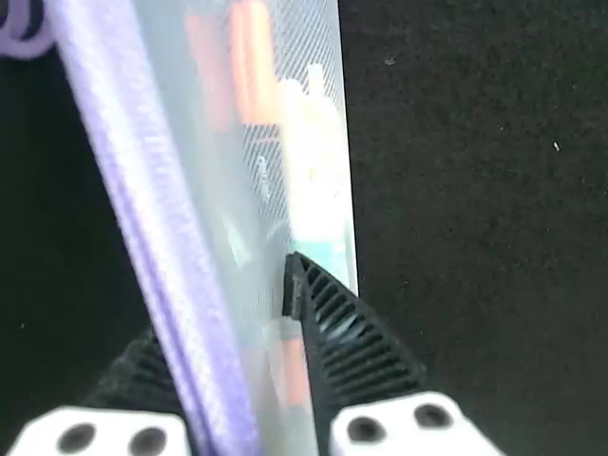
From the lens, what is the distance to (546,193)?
0.190 metres

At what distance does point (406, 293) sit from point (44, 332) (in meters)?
0.153

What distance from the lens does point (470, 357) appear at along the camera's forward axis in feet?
0.673

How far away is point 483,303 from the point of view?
199 mm

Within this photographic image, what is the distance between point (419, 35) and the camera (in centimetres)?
16.8

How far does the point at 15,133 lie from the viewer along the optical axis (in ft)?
0.515

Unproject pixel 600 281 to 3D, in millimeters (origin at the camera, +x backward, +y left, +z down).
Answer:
(-204, -143, 28)

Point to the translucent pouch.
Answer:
(181,218)

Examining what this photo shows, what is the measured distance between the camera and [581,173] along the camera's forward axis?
0.190m

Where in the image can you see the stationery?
(309, 181)

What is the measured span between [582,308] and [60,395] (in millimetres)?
240

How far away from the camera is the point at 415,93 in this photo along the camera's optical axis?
0.173 meters

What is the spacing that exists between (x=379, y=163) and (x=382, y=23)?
5.3cm

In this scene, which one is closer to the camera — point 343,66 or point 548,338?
point 343,66

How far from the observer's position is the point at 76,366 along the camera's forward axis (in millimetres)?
181

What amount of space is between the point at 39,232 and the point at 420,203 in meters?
0.153

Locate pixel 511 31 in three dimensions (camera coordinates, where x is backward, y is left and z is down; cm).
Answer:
(-17.2, -8.5, -7.6)
